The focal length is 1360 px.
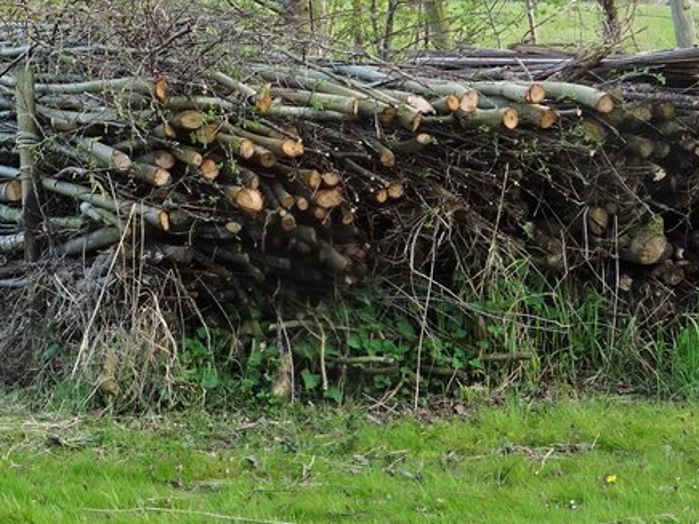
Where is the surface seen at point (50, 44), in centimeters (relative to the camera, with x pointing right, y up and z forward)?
(-173, 126, 772)

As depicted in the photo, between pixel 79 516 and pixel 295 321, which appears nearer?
pixel 79 516

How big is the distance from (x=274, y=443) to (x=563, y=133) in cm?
233

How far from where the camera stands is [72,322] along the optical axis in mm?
7201

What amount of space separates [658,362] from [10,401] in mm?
3596

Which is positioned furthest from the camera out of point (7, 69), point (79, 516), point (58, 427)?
point (7, 69)

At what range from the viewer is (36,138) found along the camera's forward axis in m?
7.48

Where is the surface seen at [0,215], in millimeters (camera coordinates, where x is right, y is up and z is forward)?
(-2047, 270, 7882)

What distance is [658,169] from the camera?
759cm

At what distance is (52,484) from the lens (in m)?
5.79

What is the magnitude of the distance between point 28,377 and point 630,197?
345 cm

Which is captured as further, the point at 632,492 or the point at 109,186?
the point at 109,186

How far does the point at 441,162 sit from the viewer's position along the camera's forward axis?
24.2 feet

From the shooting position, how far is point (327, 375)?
7272 millimetres

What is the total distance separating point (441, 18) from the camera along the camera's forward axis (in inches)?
477

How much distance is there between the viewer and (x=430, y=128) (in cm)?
725

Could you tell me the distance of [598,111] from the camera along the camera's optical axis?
721cm

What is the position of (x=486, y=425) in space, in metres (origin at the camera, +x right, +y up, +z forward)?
(0.67, -0.80, 6.80)

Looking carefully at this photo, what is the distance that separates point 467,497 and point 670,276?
2.72 meters

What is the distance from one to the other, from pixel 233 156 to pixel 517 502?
89.6 inches

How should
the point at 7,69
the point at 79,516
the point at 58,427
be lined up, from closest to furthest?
1. the point at 79,516
2. the point at 58,427
3. the point at 7,69

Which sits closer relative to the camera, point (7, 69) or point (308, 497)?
point (308, 497)

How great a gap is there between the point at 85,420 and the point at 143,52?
1941 millimetres
